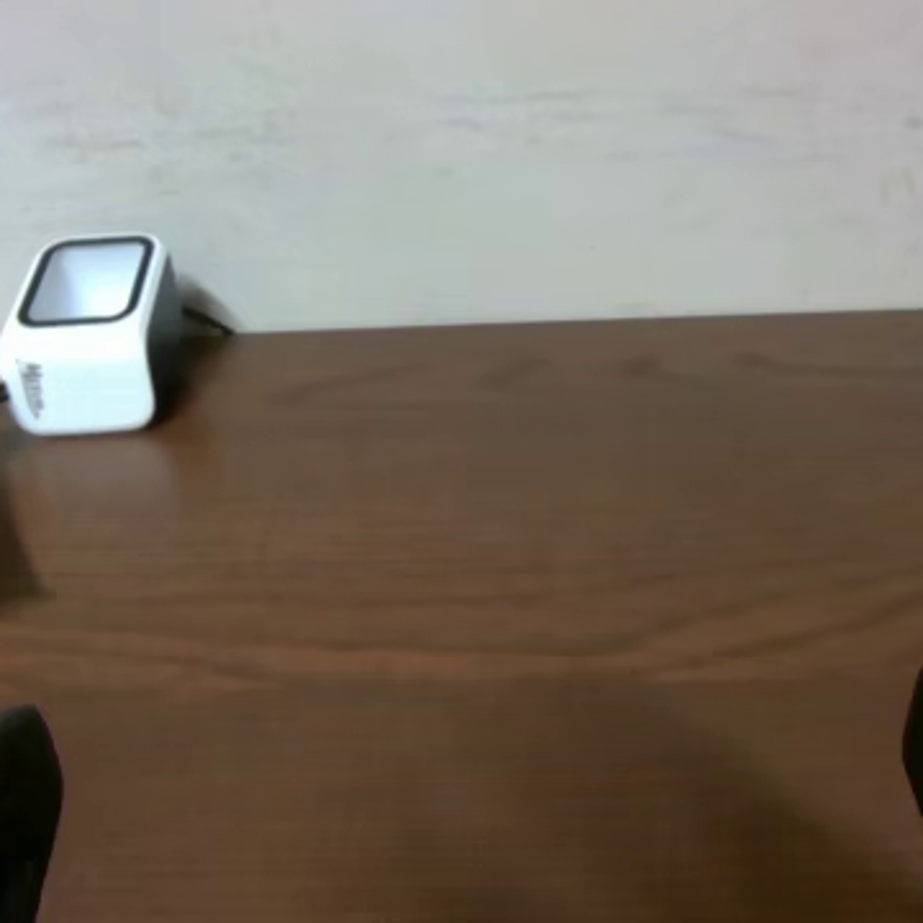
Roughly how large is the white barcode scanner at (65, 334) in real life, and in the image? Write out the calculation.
Physical size ≈ 10.3 cm
Edge pixels: (1, 334), (180, 334)
Size in pixels = 180 − 1 = 179 px
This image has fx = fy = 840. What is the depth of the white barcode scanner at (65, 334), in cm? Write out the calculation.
Distance from the camera = focal length × physical size / size in pixels = 840 × 10.3 / 179 = 48.3 cm
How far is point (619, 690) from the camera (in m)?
0.308
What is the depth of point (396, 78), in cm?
52.3
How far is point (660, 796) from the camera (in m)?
0.269
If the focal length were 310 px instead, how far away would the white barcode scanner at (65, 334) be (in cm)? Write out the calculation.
Distance from the camera = focal length × physical size / size in pixels = 310 × 10.3 / 179 = 17.8 cm
